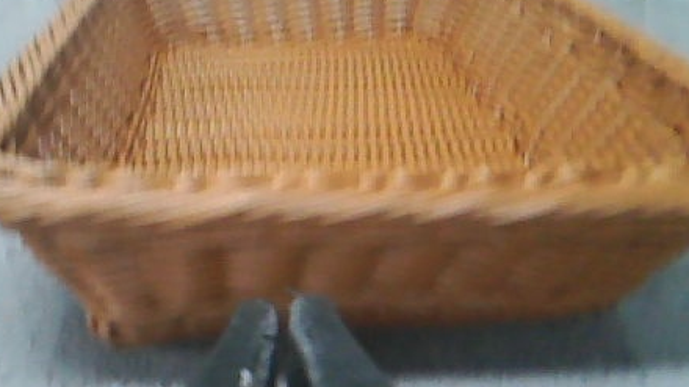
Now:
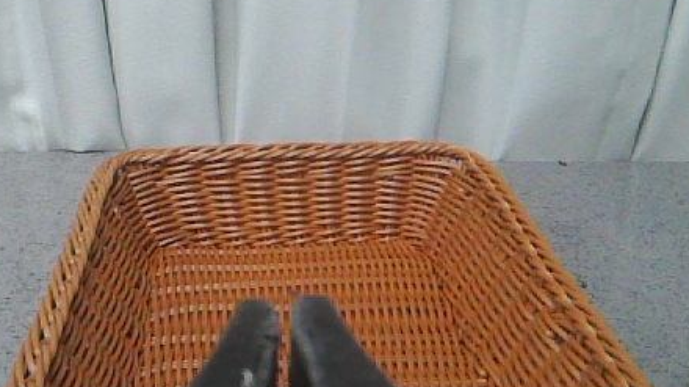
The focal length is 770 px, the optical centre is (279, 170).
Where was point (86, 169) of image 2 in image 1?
hidden
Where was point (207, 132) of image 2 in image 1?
out of view
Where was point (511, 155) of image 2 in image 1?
out of view
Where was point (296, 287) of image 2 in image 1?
[308, 63]
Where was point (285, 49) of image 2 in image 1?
out of view
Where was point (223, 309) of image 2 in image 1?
[234, 75]
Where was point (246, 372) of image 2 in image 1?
on the gripper
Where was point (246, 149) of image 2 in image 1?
out of view
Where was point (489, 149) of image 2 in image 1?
out of view
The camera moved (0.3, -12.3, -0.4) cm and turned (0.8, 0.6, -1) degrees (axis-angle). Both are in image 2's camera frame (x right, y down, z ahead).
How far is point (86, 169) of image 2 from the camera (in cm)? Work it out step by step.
Same point in image 1: hidden, so can't triangulate
Depth ≈ 61.6 cm
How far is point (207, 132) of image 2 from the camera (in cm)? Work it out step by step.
Same point in image 1: out of view, so can't triangulate
Depth ≈ 64.1 cm
